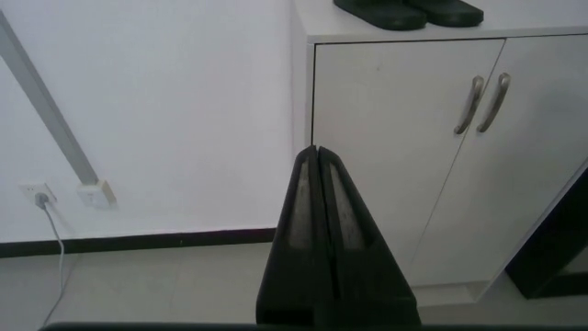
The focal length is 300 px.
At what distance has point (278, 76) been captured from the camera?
53.2 centimetres

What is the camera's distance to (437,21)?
307 mm

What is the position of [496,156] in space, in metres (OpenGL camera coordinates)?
(0.283, 0.019, -0.409)

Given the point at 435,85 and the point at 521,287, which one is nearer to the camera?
the point at 435,85

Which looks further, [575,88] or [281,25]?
[281,25]

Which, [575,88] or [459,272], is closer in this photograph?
[575,88]

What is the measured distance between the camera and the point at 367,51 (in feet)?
0.970

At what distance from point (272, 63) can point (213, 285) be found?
53.2 cm

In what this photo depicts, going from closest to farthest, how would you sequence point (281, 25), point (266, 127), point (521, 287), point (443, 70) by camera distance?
1. point (443, 70)
2. point (281, 25)
3. point (266, 127)
4. point (521, 287)

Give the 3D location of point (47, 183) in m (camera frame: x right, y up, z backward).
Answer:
(-0.526, -0.028, -0.636)

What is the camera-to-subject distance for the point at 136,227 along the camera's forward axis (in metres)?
0.739

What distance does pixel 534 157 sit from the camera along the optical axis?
422 mm

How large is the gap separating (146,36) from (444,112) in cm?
45.8

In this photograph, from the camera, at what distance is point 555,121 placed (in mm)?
387

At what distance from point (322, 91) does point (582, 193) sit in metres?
0.588

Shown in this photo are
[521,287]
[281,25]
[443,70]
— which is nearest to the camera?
[443,70]

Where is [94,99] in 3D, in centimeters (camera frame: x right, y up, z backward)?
(-35.6, 12.7, -53.2)

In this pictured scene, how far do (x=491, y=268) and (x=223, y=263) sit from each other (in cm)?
60.3

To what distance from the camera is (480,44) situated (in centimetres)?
30.6

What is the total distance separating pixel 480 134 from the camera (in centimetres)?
38.1

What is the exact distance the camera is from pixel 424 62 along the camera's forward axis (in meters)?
0.311

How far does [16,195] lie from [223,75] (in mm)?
544

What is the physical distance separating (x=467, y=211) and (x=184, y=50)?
1.749ft
